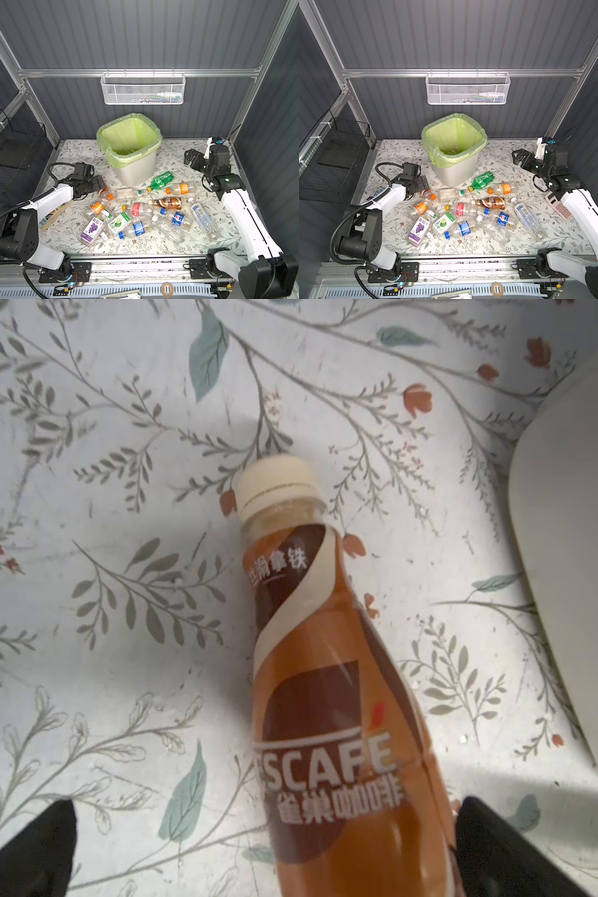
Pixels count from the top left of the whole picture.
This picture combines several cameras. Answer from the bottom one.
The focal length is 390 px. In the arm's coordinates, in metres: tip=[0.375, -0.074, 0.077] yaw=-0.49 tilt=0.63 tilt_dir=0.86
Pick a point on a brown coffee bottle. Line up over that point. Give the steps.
Brown coffee bottle: pixel (333, 686)
Spot straight below the gripper: (236, 761)
Gap right in the picture ≈ 0.025 m
Gap up in the picture ≈ 0.029 m
Picture right, in the arm's axes = (cos(yaw), sin(yaw)) = (cos(-0.49), sin(-0.49)) = (0.882, -0.471)
Picture up, in the arm's axes = (-sin(yaw), cos(yaw)) = (0.471, 0.882)
Move = gap right × picture right + gap up × picture up = 0.025 × (0.882, -0.471) + 0.029 × (0.471, 0.882) = (0.036, 0.014) m
Target = tip + move = (0.375, -0.074) + (0.036, 0.014) = (0.411, -0.060) m
Length of the move = √(0.036² + 0.014²) = 0.039 m
Lined up already (within 0.02 m)? 0.039 ≥ 0.02, so no
